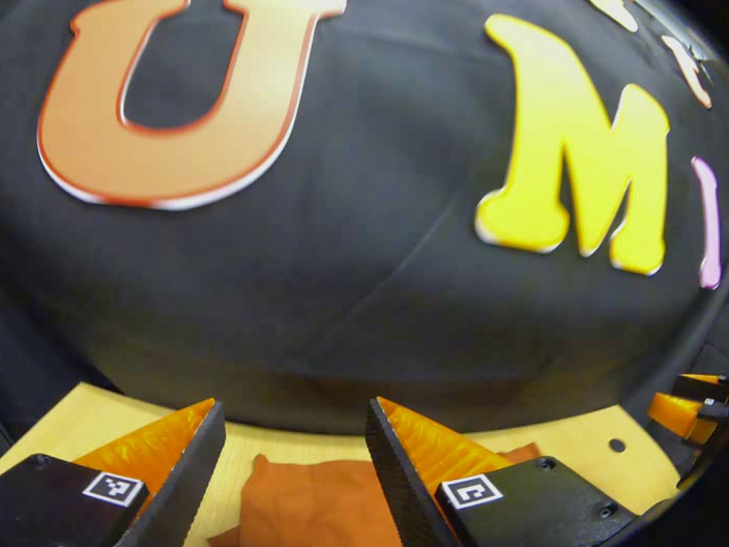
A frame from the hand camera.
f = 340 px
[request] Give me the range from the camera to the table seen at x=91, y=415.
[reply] approximately 31.9 centimeters
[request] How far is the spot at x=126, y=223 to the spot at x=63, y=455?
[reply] approximately 36.6 centimeters
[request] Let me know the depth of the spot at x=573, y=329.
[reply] approximately 37.0 centimeters
